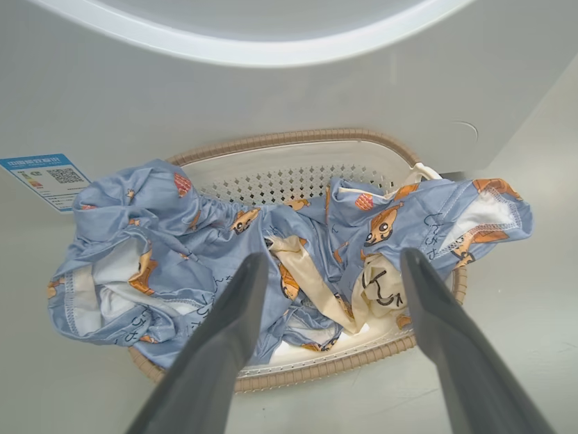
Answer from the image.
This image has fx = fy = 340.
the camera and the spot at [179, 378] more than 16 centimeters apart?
no
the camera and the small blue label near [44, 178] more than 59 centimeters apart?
no
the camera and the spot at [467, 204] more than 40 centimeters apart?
no
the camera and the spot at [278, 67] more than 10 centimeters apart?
yes
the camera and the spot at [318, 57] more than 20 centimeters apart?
yes
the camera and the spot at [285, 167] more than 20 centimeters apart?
yes
